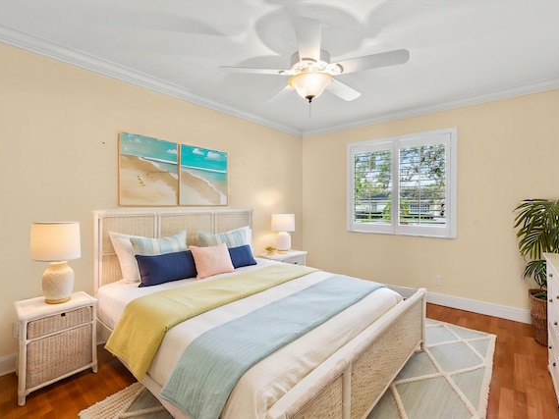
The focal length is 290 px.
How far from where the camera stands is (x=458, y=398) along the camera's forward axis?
1992 mm

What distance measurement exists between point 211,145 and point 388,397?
3151mm

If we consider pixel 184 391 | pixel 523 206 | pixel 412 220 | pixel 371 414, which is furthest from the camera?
pixel 412 220

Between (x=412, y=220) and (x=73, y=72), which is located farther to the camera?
(x=412, y=220)

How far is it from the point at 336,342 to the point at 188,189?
2457 mm

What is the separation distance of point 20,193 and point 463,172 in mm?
4511

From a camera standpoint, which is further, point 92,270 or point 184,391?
point 92,270

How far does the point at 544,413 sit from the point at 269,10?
3.18 metres

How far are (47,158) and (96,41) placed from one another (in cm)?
105

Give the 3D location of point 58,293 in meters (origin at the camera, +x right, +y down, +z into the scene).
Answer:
(-1.66, 0.64, 2.18)

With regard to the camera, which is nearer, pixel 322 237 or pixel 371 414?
pixel 371 414

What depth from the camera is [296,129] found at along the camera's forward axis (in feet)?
16.2

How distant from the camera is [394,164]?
4101mm

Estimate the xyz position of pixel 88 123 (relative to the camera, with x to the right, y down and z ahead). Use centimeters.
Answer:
(-175, -79, 266)

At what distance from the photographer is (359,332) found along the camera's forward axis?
6.16ft

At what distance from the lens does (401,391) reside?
81.5 inches

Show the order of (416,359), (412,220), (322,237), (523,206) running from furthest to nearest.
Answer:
(322,237)
(412,220)
(523,206)
(416,359)

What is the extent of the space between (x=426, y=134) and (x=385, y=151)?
0.58 meters

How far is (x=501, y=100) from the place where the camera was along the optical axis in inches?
130

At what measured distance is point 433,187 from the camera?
3.77 meters

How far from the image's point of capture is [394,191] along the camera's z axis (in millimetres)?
4109

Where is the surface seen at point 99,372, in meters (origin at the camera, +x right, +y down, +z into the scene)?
(-1.44, 1.31, 2.32)

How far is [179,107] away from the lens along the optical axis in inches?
131
